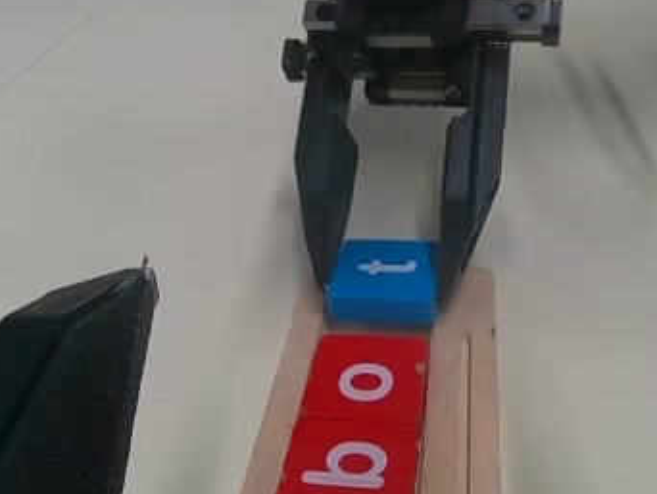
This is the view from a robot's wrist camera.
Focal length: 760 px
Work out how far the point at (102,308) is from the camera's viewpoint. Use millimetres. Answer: 86 millimetres
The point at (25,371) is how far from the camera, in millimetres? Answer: 70 millimetres
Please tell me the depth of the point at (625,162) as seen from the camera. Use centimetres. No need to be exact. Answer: 31 centimetres
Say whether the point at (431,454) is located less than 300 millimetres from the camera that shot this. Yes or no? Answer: yes
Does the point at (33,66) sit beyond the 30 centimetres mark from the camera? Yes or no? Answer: yes
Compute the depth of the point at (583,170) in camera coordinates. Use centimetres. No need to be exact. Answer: 31 centimetres
